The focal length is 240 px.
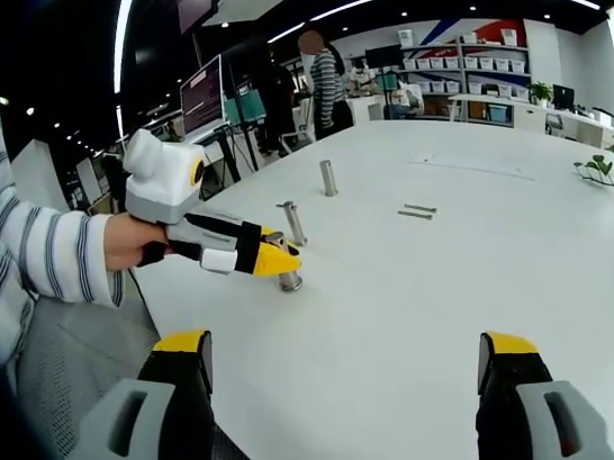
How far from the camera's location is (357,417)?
0.13 m

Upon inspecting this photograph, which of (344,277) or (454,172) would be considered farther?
(454,172)

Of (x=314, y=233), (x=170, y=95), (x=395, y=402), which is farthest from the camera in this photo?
(x=170, y=95)

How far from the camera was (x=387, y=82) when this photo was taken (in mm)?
3216

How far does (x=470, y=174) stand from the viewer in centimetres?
38.3

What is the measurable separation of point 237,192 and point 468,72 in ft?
17.26

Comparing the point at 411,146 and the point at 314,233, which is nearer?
the point at 314,233

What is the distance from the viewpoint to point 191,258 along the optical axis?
196 millimetres

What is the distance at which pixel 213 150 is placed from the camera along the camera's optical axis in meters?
1.88

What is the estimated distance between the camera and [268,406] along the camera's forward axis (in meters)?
0.15

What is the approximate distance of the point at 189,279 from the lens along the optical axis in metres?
0.33

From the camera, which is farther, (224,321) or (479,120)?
(479,120)

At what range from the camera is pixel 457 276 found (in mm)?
208

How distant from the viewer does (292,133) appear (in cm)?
222.0

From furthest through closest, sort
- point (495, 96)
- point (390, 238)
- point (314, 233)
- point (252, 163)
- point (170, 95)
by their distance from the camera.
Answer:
point (170, 95), point (495, 96), point (252, 163), point (314, 233), point (390, 238)

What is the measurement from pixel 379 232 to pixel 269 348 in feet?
0.67

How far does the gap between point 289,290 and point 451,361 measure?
7.17 inches

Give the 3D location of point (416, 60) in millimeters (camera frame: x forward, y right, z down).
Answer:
(3845, 2284, -3777)

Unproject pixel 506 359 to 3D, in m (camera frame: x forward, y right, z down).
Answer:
(0.055, 0.072, 0.049)

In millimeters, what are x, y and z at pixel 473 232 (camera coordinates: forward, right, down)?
(253, 214, 3)

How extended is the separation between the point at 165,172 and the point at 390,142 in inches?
26.75

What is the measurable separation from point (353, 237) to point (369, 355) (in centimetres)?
17.1

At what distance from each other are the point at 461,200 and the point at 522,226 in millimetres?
112
